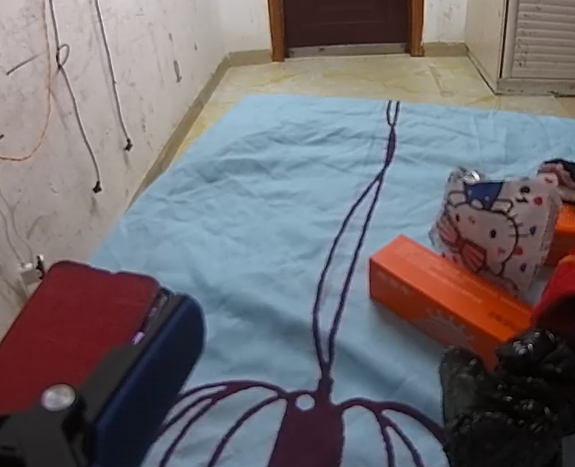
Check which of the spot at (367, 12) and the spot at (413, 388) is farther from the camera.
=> The spot at (367, 12).
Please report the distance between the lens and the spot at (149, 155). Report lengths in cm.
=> 164 centimeters.
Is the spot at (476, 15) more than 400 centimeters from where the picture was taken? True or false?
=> False.
